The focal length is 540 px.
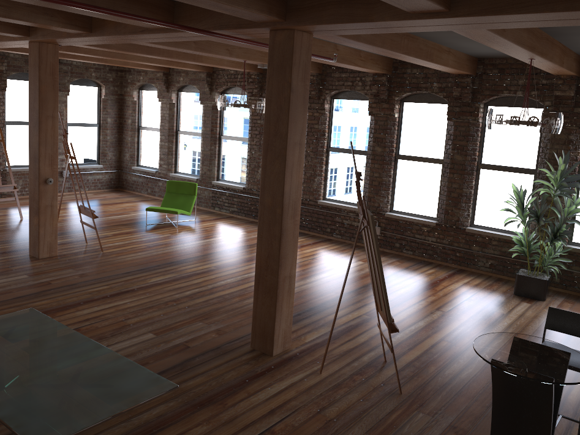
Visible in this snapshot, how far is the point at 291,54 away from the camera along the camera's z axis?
15.7 feet

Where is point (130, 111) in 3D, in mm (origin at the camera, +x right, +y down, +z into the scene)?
(-4116, -2731, 13881)

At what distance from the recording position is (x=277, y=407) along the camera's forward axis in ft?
14.6

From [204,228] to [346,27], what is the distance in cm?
678

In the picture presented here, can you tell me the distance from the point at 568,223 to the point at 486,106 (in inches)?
85.7

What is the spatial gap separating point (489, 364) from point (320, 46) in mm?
4639

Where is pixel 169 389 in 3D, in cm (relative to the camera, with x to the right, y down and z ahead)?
(-77, 109, 349)

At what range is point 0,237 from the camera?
8939 millimetres

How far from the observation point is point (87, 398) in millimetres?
3320

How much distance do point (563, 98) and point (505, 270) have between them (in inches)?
107

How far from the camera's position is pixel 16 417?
308 cm

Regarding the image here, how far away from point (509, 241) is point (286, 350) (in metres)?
4.67

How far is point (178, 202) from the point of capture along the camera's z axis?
11.1 m

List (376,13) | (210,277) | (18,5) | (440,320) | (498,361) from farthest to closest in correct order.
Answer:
1. (210,277)
2. (440,320)
3. (18,5)
4. (376,13)
5. (498,361)

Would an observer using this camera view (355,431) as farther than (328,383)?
No

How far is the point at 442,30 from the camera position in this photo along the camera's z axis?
430cm

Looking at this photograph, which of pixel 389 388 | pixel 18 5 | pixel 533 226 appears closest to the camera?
pixel 389 388

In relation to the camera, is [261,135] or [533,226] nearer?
[533,226]

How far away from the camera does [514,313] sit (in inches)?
277

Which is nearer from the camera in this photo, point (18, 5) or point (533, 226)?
point (18, 5)

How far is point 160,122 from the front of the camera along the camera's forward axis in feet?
43.4

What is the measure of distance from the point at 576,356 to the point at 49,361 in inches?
137

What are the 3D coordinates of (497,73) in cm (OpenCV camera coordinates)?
(318, -221, 827)
